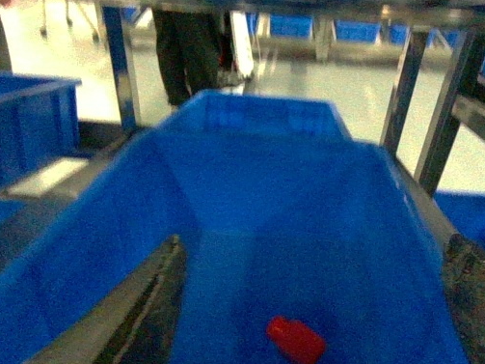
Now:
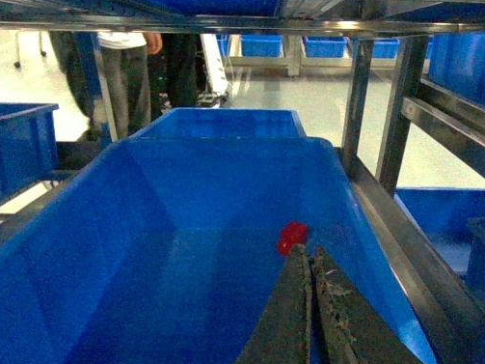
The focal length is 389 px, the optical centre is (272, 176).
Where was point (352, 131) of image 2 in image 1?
[391, 128]
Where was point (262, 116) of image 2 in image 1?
[297, 107]
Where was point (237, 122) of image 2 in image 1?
[269, 111]
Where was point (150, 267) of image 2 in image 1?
hidden
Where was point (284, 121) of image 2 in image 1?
[321, 113]
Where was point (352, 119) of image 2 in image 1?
[394, 115]
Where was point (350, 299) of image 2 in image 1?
on the gripper
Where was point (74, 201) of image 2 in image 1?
[96, 207]
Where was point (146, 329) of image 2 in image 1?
hidden
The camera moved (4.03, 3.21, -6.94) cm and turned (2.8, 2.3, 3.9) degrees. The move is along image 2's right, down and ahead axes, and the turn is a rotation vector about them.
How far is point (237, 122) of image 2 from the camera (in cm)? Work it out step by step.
Same point in image 1: (269, 111)
Lens distortion: small
With the camera's turn undone = (269, 111) rotated by (-2.8, -2.3, -3.9) degrees = (250, 131)
Disparity in x = 250 - 237 = 13 px
Pixels from centre = 250 - 272 = -22 px
Depth = (focal length * move right - pixels from centre * move ahead) / disparity = (389 * 4.03 - (-22) * (-6.94)) / 13 = (1567.67 - 152.68) / 13 = 1414.99 / 13 = 108.8 cm
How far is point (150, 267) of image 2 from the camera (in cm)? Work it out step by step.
Same point in image 1: hidden, so can't triangulate
Depth: about 58.2 cm
